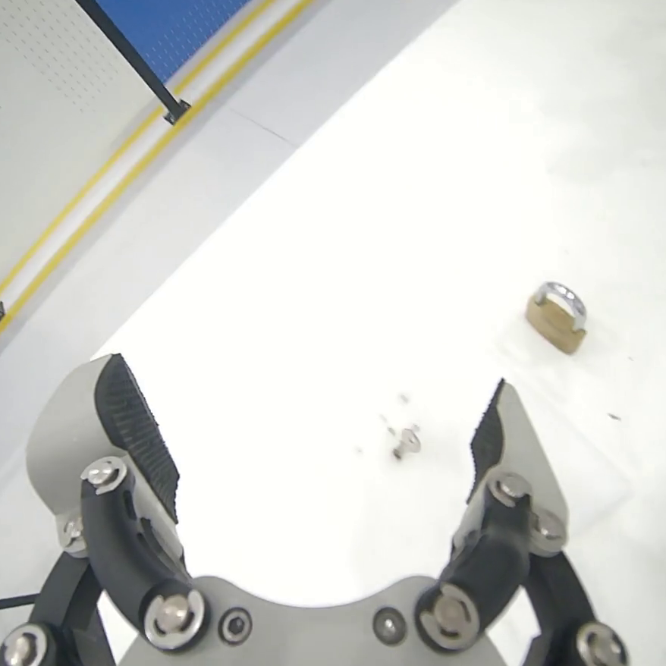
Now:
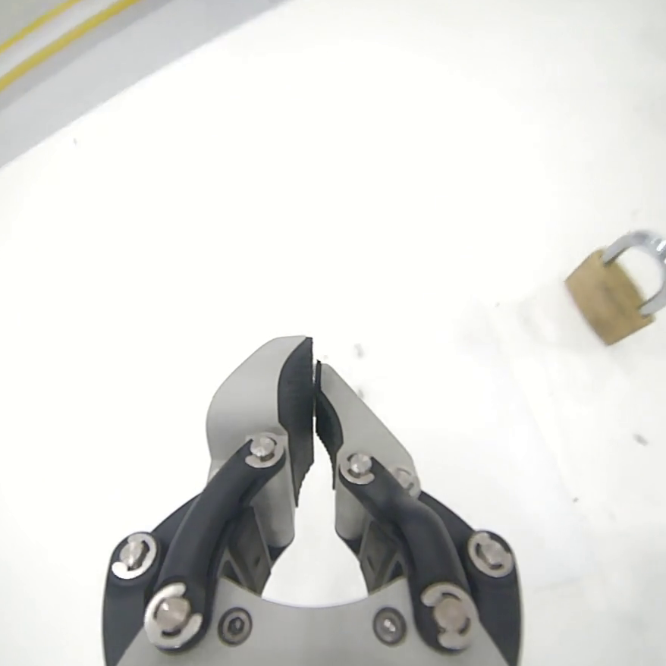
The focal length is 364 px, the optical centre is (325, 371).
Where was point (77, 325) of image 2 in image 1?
[196, 432]
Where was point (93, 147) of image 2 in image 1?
[176, 306]
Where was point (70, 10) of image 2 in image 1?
[103, 179]
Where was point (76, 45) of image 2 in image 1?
[116, 205]
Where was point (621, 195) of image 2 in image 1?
[553, 239]
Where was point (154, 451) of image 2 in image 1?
[269, 507]
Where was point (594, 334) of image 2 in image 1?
[557, 349]
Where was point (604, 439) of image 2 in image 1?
[586, 423]
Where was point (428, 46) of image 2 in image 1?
[386, 173]
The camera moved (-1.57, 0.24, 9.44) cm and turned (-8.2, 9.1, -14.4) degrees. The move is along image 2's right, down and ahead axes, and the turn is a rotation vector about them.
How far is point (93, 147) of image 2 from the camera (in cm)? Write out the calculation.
Match in image 1: (176, 306)
Lens distortion: too large to triangulate
Depth: about 30.8 cm
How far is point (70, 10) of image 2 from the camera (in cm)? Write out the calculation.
Match in image 1: (103, 179)
Lens distortion: too large to triangulate
Depth: about 135.5 cm
